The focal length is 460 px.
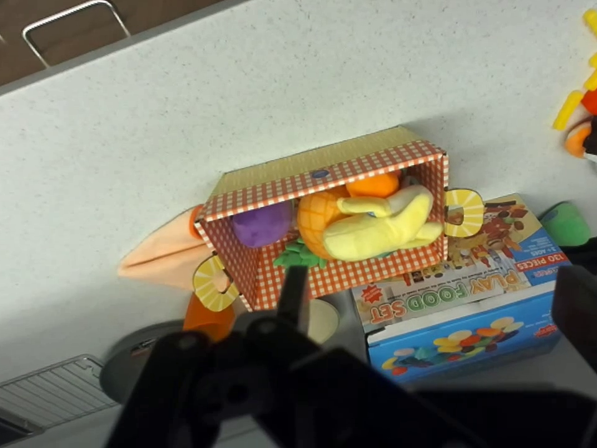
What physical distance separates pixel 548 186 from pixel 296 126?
405mm

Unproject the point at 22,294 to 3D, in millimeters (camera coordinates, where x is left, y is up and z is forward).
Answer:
(367, -95, 648)

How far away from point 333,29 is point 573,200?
0.489 metres

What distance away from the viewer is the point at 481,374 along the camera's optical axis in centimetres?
75.4

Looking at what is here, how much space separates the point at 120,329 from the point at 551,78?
0.699 meters

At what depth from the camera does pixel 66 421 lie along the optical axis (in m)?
0.899

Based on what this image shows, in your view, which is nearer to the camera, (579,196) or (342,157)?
(342,157)

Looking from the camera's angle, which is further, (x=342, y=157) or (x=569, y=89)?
(x=569, y=89)

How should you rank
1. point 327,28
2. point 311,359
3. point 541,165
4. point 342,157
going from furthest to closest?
point 541,165, point 342,157, point 327,28, point 311,359

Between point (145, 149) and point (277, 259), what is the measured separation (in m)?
0.207

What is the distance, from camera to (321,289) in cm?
59.3

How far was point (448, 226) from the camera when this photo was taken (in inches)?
21.00

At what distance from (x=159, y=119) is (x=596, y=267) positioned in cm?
73.5

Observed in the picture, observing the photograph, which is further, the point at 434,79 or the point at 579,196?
the point at 579,196

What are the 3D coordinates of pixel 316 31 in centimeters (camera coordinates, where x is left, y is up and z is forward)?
(-1.8, 19.0, 45.0)

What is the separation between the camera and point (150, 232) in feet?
1.981

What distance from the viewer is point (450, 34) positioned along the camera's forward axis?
46.7 cm

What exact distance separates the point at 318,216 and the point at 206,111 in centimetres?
16.4

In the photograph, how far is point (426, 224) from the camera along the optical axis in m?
0.485

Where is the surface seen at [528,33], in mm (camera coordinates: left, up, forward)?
(-251, 207, 478)

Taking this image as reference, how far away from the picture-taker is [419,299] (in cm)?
56.7

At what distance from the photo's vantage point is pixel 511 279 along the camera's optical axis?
0.557 meters

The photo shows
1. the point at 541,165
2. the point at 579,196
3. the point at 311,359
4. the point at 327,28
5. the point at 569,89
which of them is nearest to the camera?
the point at 311,359
